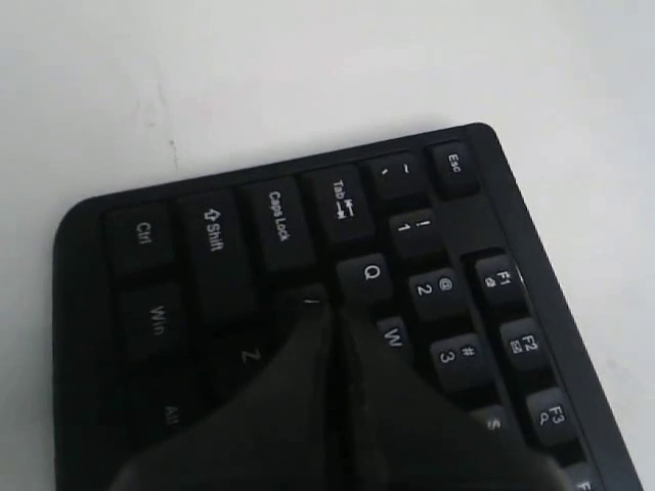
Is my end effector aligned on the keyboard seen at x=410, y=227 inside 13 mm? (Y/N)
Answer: N.
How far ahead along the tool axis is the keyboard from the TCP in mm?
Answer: Still 37 mm.
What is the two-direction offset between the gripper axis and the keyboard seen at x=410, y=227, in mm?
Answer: It's 23 mm right and 21 mm up in the gripper's frame.
